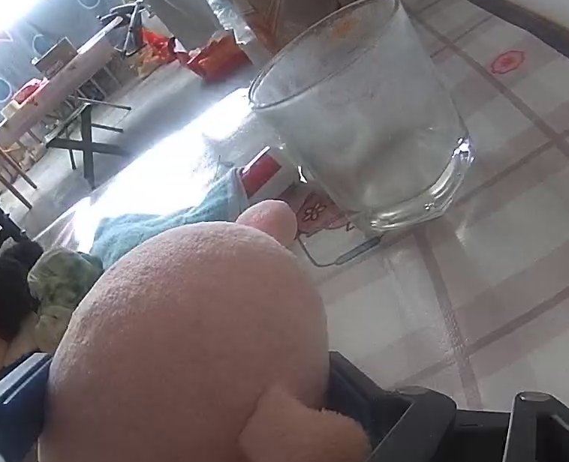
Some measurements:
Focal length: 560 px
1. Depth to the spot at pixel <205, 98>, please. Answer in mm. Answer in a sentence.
It's about 2228 mm away.
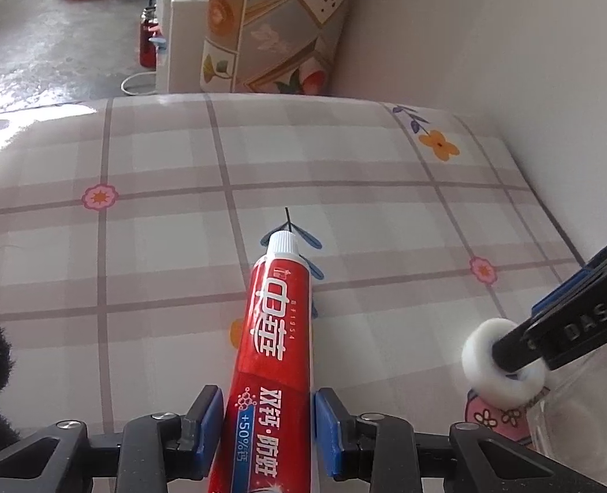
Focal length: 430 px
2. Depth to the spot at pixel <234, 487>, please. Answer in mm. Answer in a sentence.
It's about 110 mm away.
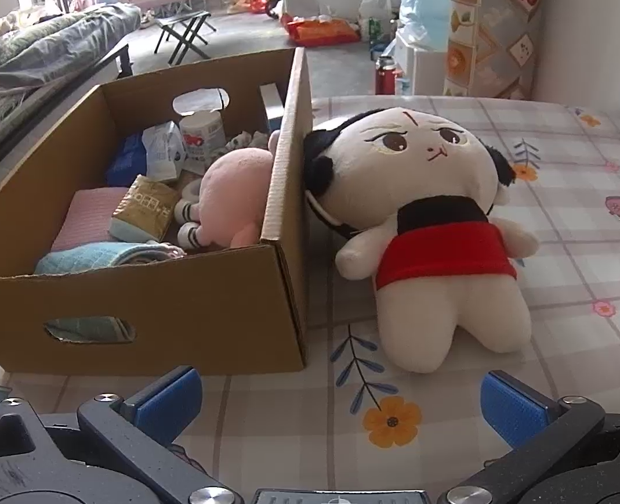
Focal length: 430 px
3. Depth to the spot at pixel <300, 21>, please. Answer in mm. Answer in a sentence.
It's about 2188 mm away.
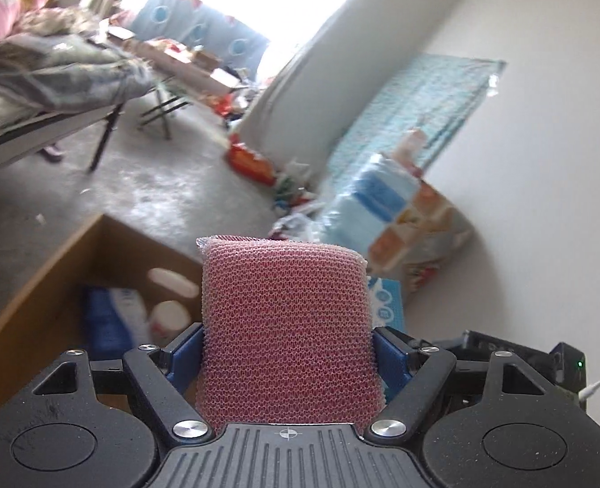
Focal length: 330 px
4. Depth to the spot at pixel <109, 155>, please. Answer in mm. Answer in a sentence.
It's about 1417 mm away.
